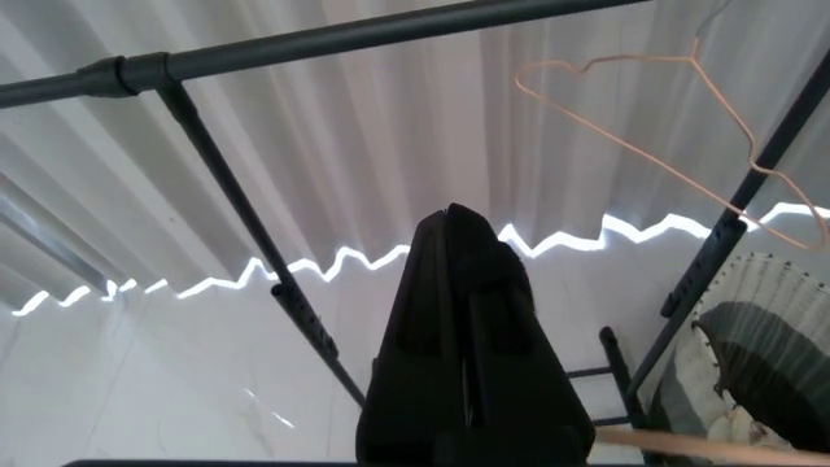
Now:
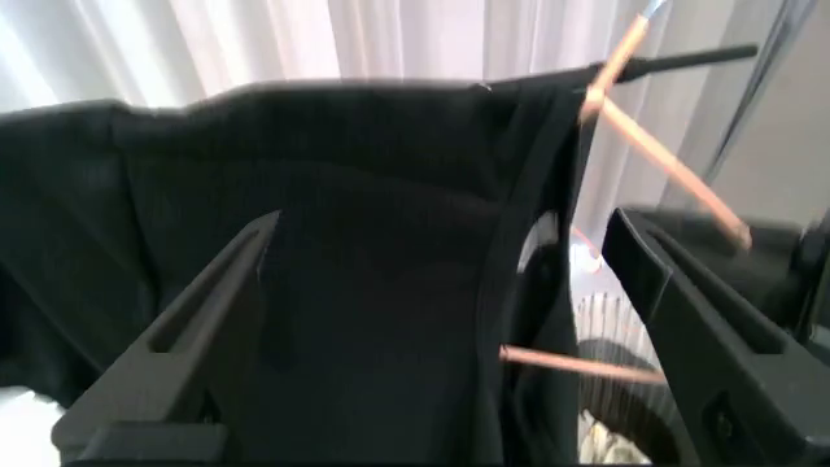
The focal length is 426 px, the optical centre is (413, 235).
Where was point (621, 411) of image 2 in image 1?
[753, 386]
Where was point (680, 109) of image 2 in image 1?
out of view
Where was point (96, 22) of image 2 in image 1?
out of view
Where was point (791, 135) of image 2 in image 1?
out of view
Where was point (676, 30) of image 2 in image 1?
out of view
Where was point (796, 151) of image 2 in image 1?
out of view
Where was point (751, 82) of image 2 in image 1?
out of view
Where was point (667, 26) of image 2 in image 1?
out of view
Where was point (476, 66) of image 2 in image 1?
out of view
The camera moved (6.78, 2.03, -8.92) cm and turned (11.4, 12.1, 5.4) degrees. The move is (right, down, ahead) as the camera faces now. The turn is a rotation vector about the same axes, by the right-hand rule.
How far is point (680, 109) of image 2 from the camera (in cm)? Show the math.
Same point in image 1: out of view, so can't triangulate
Estimated depth: about 134.6 cm
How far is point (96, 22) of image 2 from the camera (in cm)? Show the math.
Same point in image 1: out of view, so can't triangulate
Estimated depth: about 80.6 cm
